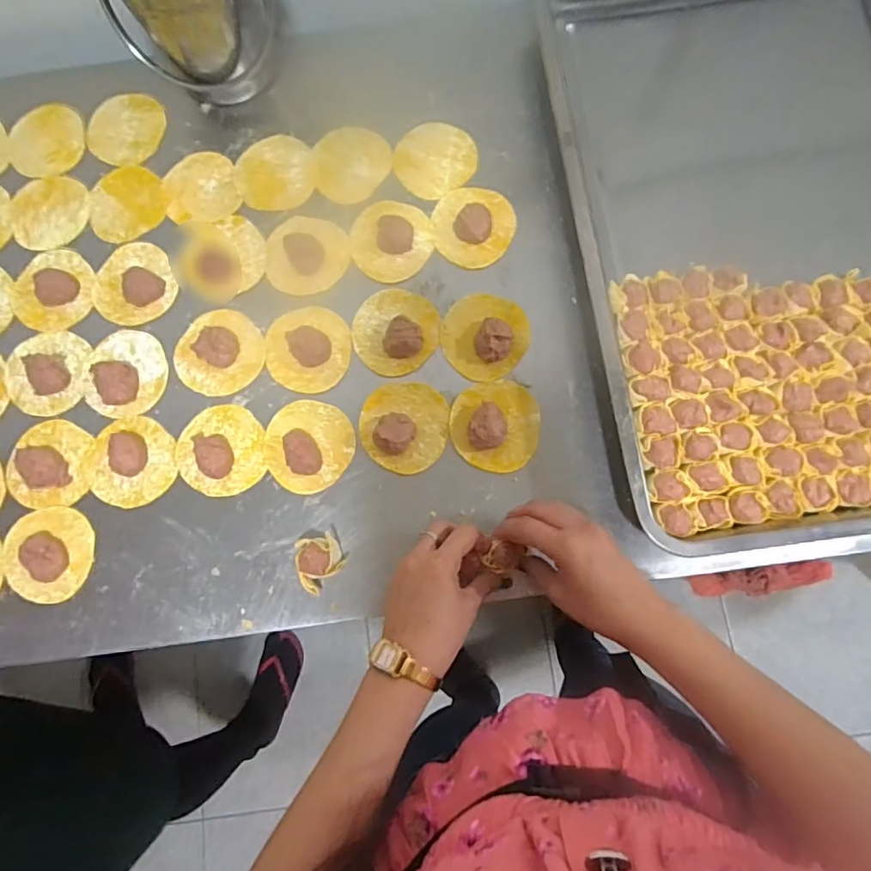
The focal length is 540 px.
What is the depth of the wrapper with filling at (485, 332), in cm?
49.7
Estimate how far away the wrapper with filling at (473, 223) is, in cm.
51.9
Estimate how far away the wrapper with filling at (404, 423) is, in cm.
48.3
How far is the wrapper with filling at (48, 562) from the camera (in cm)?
47.5
